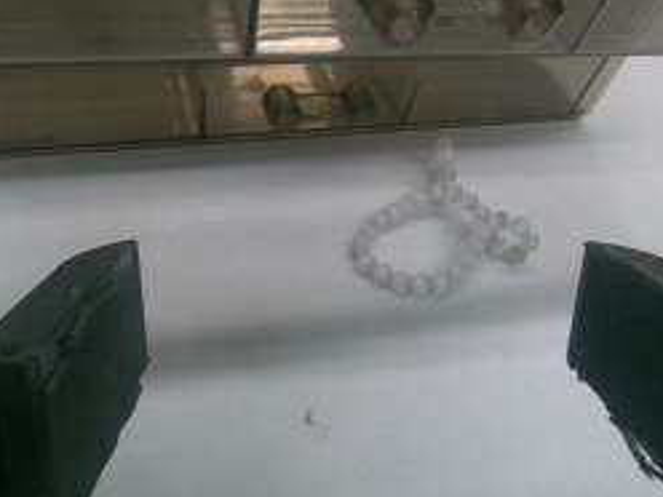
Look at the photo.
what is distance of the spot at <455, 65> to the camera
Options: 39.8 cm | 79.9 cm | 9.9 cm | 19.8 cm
19.8 cm
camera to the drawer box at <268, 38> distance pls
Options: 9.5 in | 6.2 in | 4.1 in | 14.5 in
4.1 in
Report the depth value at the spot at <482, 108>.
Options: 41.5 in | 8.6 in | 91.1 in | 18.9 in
8.6 in
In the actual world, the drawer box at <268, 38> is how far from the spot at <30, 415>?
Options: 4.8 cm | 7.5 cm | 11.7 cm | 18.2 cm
7.5 cm
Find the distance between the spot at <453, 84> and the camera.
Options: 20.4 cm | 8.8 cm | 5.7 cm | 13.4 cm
20.4 cm
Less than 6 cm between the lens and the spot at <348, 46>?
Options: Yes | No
No
